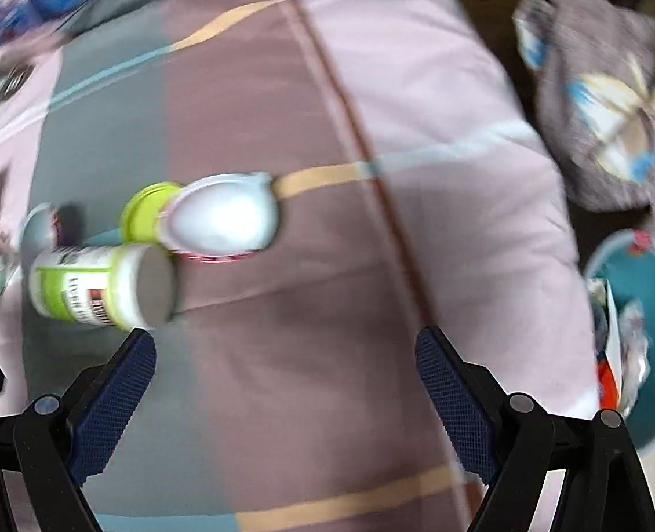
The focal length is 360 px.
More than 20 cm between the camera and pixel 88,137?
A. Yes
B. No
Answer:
A
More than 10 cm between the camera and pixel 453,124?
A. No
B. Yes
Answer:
B
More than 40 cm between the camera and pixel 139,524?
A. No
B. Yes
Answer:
A
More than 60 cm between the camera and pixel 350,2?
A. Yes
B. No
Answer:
B
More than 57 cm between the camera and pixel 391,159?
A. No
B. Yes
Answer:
A
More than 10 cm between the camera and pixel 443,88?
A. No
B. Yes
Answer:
B
